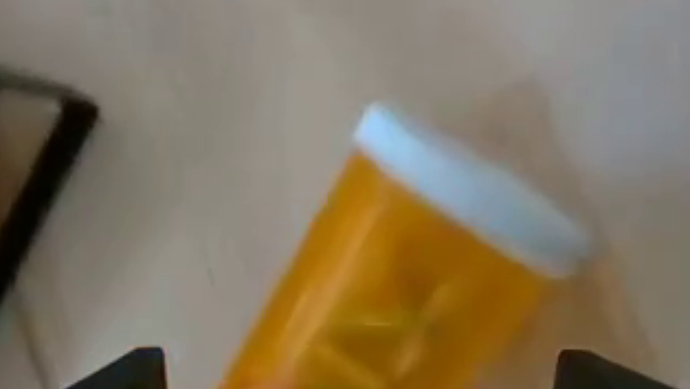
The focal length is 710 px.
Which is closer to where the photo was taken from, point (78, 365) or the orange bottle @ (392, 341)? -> Should be the orange bottle @ (392, 341).
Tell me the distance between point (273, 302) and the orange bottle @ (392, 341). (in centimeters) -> Somewhere around 2.7 centimeters.
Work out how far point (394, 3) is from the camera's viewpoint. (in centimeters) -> Around 15.9 centimeters.
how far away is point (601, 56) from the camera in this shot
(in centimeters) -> 14.5 centimeters or so.
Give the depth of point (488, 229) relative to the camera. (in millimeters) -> 113 millimeters, roughly.
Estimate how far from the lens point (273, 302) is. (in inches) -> About 5.3 inches.
